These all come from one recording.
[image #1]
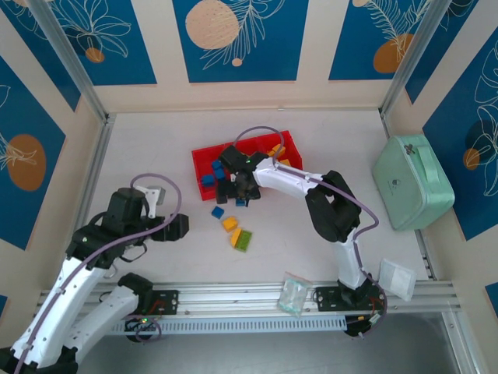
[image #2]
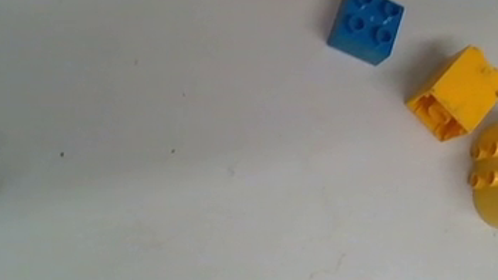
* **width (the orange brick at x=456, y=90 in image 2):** 1.3 inches
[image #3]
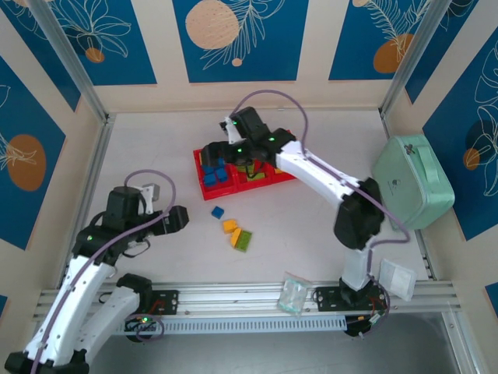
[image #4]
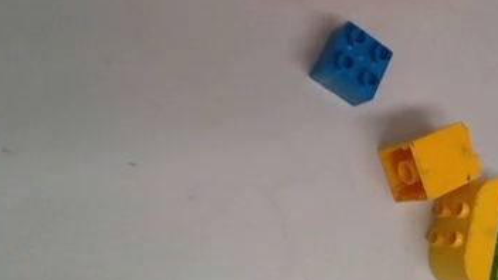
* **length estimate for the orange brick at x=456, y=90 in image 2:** 1.9 inches
